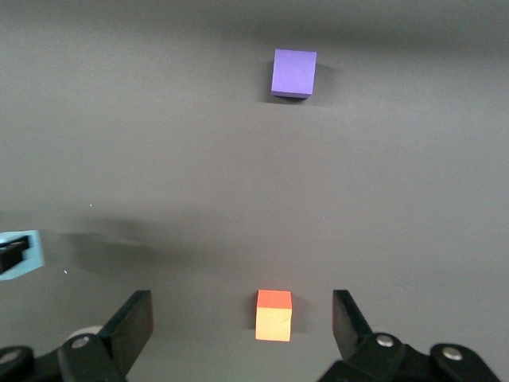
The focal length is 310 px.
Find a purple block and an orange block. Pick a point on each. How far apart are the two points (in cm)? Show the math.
Purple block: at (294, 72), depth ~ 46.1 cm
Orange block: at (273, 315), depth ~ 53.4 cm
Gap across the image ~ 39.5 cm
Depth gap = 53.4 - 46.1 = 7.3 cm
Distance = sqrt(gap across the image**2 + depth gap**2) = sqrt(39.5**2 + 7.3**2) = 40.2 cm
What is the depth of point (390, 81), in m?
0.51
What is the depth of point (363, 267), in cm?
56.8
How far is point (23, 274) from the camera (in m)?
0.61
